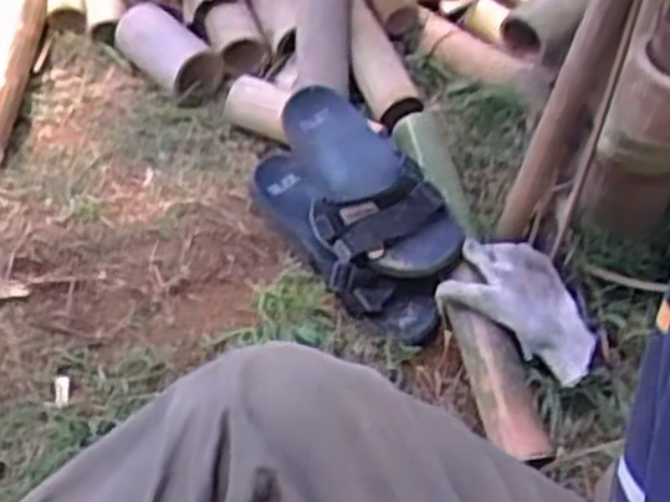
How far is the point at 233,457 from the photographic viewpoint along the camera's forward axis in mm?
593

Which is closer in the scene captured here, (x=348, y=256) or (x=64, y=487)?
(x=64, y=487)

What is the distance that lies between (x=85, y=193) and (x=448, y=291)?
45.4cm

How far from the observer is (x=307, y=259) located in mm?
1023

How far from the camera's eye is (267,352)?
0.640 meters

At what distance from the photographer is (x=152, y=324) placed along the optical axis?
3.250ft

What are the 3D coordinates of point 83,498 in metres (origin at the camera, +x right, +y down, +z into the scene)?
(-0.176, 0.174, 0.646)

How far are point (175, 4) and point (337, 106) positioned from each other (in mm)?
328

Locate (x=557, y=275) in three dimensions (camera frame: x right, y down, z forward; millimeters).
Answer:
(234, 25, 973)

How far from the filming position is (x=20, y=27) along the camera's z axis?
1.279m

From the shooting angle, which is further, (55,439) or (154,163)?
(154,163)

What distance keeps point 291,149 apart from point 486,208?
237 millimetres

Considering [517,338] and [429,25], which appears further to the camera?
[429,25]

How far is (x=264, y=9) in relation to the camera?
126.0 centimetres

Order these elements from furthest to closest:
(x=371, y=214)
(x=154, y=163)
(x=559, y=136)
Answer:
(x=154, y=163) > (x=371, y=214) > (x=559, y=136)

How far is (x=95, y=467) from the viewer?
2.156ft

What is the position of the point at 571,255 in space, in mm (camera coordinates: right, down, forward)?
(249, 5, 975)

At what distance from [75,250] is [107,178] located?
5.01 inches

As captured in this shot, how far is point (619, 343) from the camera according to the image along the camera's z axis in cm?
98.8

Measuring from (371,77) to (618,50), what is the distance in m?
0.440

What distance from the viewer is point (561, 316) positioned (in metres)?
0.952

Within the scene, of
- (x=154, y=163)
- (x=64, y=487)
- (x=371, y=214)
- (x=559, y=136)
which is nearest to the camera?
(x=64, y=487)

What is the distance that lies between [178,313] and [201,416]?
396 millimetres
